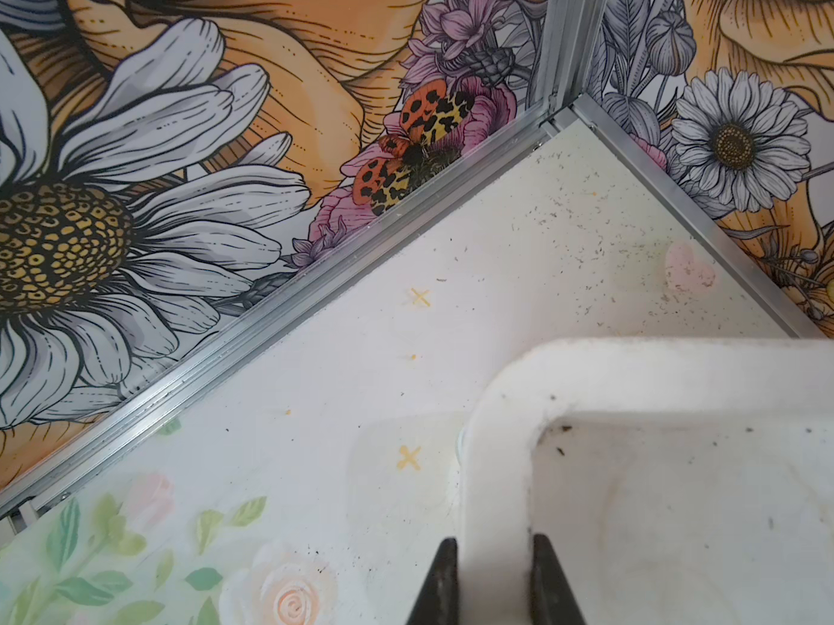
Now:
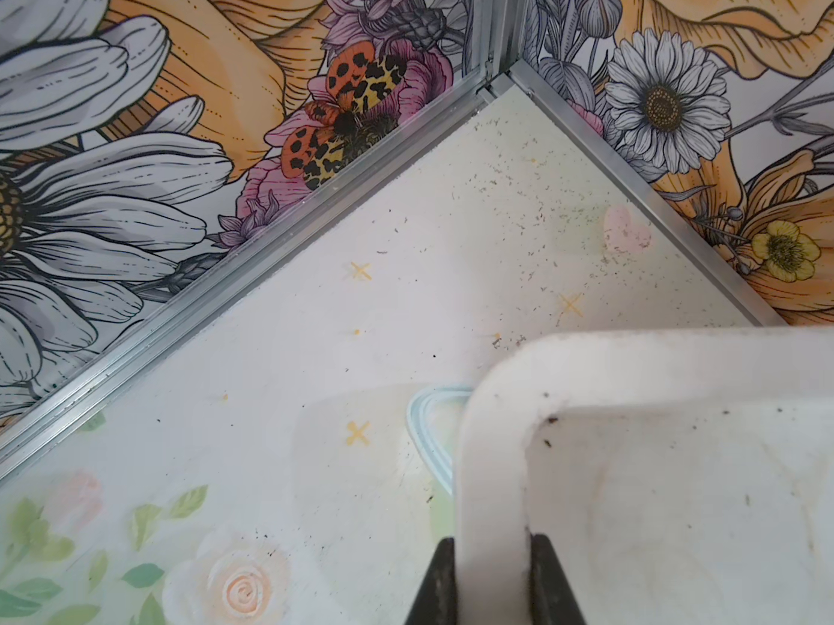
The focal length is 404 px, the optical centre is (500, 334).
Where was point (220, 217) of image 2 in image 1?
[294, 240]
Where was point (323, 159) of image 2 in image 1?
[390, 187]
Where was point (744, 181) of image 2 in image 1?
[822, 223]
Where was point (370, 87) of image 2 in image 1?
[439, 121]
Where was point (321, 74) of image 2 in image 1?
[396, 110]
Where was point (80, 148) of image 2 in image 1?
[184, 179]
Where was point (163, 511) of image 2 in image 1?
[225, 518]
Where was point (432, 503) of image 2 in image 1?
hidden
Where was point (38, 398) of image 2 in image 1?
[124, 399]
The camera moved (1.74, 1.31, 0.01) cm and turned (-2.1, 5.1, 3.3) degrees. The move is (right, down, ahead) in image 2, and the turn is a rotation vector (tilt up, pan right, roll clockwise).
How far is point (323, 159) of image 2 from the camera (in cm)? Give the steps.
In image 1: (390, 187)
Lens distortion: small, but non-square pixels can throw off triangulation
Depth ≈ 38.3 cm
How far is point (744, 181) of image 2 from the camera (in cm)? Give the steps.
In image 1: (822, 223)
Lens distortion: small, but non-square pixels can throw off triangulation
Depth ≈ 35.4 cm
